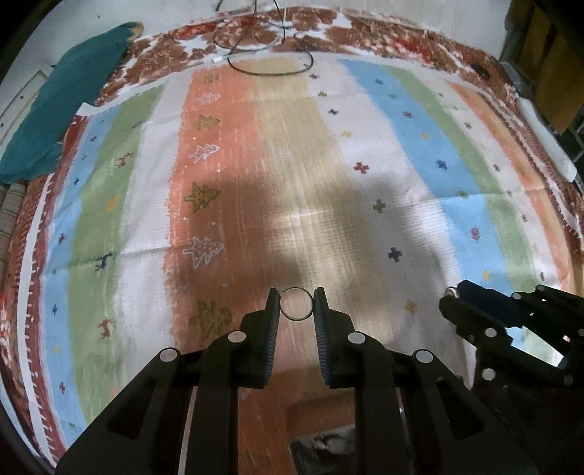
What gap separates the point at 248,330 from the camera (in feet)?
0.278

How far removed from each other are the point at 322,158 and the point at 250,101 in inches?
6.43

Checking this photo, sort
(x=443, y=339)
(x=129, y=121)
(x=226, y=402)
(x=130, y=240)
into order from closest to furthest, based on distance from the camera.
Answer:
(x=226, y=402), (x=443, y=339), (x=130, y=240), (x=129, y=121)

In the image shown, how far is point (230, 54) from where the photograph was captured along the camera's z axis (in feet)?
1.218

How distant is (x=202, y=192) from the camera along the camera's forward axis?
23.5 cm

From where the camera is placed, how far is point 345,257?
0.216m

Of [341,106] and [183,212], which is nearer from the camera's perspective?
[183,212]

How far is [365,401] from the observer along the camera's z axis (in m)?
0.048

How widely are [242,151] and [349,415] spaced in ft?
1.034

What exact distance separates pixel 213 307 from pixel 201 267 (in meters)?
0.042

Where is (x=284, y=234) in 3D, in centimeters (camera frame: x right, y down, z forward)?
(-1.1, -0.7, 22.2)

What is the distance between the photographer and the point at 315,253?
0.712ft

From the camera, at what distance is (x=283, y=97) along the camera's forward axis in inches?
12.06

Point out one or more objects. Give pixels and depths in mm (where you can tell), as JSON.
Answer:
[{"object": "teal fabric", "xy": [62, 117]}, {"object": "looped black cable", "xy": [270, 69]}, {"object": "striped cloth", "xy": [299, 175], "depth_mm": 249}]

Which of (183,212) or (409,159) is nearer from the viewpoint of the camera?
(183,212)

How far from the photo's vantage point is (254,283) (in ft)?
0.663

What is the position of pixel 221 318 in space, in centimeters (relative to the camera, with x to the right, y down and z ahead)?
(-6.7, 7.0, 18.6)

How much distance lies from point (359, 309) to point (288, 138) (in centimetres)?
22.1
